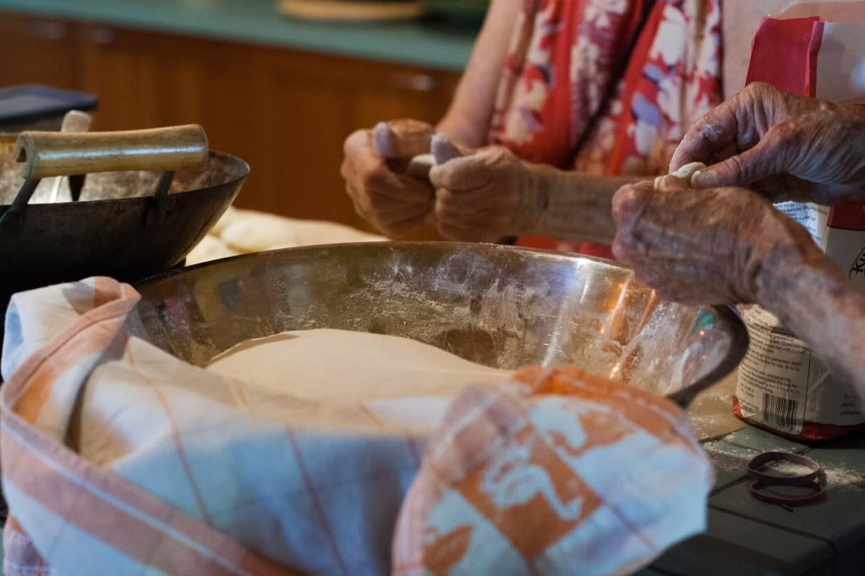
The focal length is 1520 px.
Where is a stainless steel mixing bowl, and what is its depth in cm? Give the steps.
Pixel: (449, 307)
Endpoints: (138, 285), (743, 334)
Apparent span = √((743 - 138)² + (334 - 285)²) = 607 px
Actual span ≈ 38.0 cm
Depth = focal length × actual span / apparent span = 1520 × 38.0 / 607 = 95.2 cm
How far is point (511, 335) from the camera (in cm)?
95.6
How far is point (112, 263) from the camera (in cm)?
93.0
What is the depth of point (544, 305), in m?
0.958
